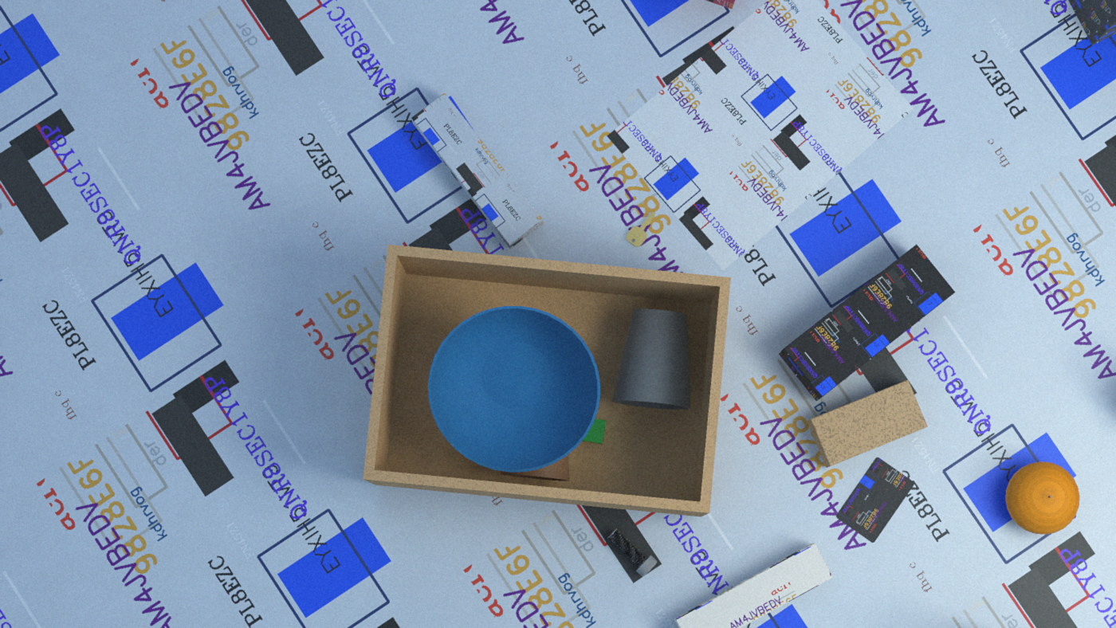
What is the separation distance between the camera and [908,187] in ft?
9.434

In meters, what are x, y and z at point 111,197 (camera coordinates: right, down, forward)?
(-0.525, -0.137, 2.877)

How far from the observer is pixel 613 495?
2668mm

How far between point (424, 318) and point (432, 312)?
0.011m

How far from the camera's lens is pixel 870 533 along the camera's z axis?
2831 millimetres

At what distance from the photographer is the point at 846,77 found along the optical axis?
2.889 meters

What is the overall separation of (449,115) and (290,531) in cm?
51.7

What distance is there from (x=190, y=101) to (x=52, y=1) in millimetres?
205

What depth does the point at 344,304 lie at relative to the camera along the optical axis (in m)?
2.863

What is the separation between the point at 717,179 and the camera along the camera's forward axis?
2877mm

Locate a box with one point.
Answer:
(760, 592)

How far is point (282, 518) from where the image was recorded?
283.6 centimetres

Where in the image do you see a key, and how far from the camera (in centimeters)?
(639, 232), 286.7 centimeters

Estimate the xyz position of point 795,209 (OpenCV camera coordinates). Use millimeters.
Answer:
(280, -122, 2873)

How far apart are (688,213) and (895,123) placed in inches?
10.52

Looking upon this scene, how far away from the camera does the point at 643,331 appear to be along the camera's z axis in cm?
277.9
